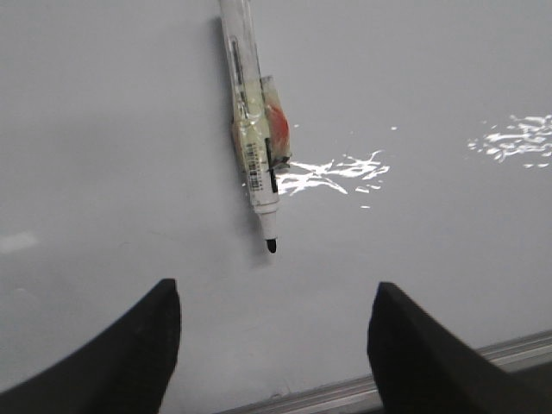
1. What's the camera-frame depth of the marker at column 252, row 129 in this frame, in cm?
20.7 centimetres.
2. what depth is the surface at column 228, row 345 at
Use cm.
23.7 centimetres.
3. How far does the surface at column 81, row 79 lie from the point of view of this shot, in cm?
21.7 centimetres.
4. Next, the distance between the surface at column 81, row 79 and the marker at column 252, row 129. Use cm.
9.2 centimetres.
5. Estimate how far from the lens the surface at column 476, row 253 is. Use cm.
24.9 centimetres.
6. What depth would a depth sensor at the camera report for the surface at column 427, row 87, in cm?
23.7 centimetres.
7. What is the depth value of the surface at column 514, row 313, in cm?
25.6 centimetres.
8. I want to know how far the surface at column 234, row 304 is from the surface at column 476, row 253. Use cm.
14.3 centimetres.
